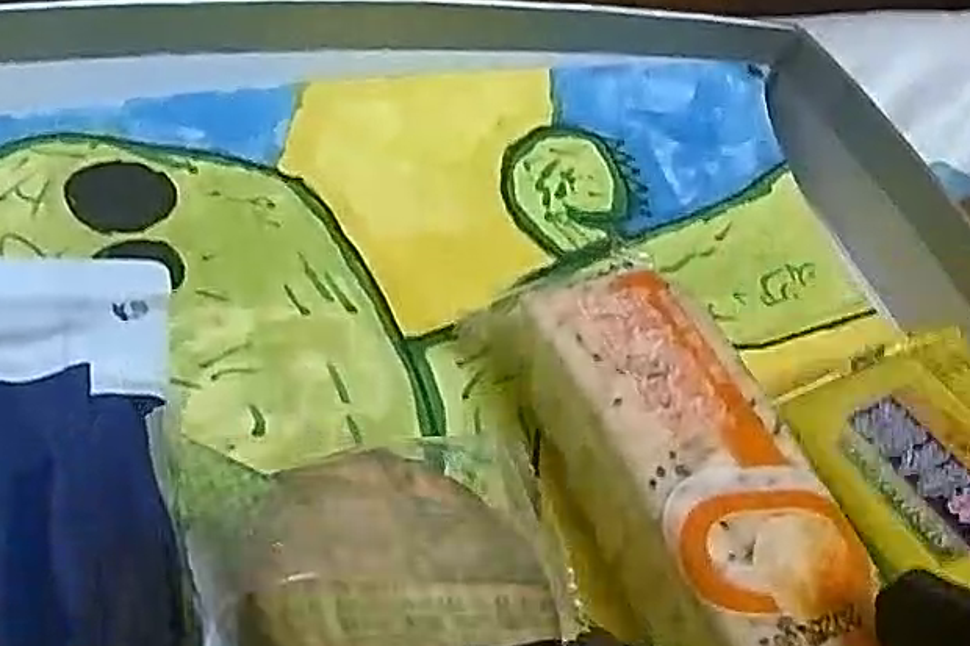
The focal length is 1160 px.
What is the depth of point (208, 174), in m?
0.26
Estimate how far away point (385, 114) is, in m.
0.28
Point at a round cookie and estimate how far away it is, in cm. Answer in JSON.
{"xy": [393, 621], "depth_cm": 14.2}
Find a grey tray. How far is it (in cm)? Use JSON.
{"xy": [140, 46], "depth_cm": 26.5}
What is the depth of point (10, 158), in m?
0.25
